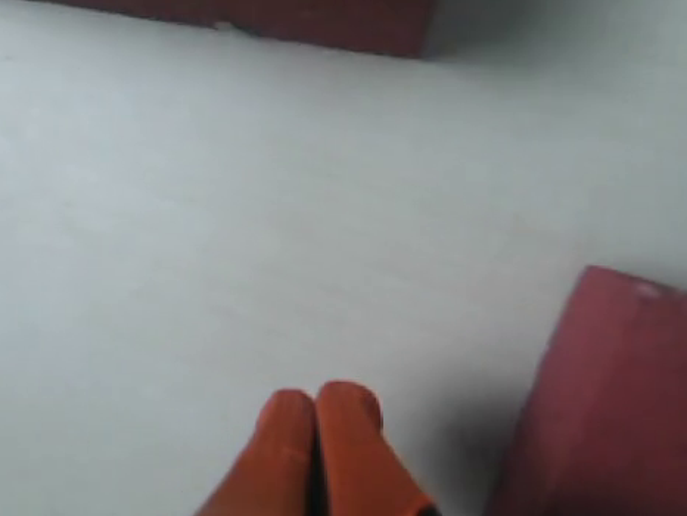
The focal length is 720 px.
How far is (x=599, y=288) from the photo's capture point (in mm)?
131

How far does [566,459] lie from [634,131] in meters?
0.074

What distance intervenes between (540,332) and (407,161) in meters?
0.045

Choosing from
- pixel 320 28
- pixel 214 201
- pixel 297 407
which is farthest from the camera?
pixel 214 201

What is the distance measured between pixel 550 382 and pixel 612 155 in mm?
49

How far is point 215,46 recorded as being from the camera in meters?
0.165

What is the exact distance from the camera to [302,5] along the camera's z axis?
0.427 feet

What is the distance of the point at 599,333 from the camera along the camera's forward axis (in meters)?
0.117

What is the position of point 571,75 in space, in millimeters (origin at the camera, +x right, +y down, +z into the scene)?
(47, -38, 152)

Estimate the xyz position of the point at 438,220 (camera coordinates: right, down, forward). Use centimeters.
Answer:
(2.0, -0.8, 15.6)

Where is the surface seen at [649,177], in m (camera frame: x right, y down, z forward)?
(0.062, -0.016, 0.149)

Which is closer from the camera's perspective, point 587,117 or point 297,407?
point 297,407

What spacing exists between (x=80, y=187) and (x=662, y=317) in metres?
0.128

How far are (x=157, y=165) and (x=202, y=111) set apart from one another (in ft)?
0.054

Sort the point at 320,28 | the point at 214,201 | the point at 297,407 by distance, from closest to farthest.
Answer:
the point at 297,407, the point at 320,28, the point at 214,201

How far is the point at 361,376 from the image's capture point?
0.159m

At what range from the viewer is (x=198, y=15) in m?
0.153

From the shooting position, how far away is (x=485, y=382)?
15.5 centimetres

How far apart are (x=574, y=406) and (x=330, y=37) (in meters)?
0.086

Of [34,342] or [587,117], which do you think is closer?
[587,117]

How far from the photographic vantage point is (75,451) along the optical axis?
171 mm

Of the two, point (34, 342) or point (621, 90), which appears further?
point (34, 342)

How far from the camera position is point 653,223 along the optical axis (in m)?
0.149
